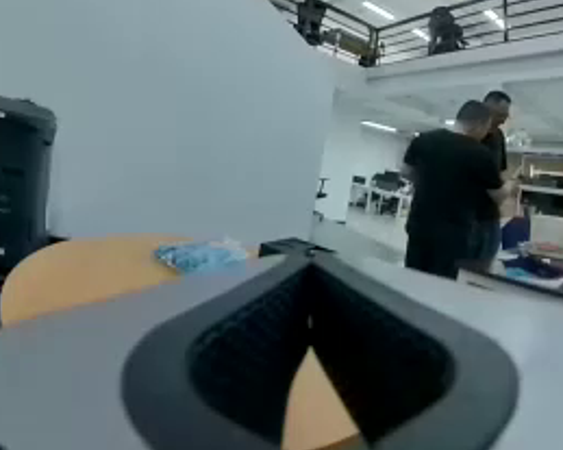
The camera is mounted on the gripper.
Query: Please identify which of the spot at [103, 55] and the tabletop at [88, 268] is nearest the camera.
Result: tabletop at [88, 268]
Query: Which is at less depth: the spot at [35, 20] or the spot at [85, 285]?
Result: spot at [85, 285]
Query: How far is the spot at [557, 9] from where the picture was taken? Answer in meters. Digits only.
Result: 2.91
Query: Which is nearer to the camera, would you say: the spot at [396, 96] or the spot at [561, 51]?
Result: spot at [561, 51]
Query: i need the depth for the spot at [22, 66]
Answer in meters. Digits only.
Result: 1.77
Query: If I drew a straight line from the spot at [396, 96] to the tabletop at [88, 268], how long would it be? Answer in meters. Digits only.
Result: 5.29
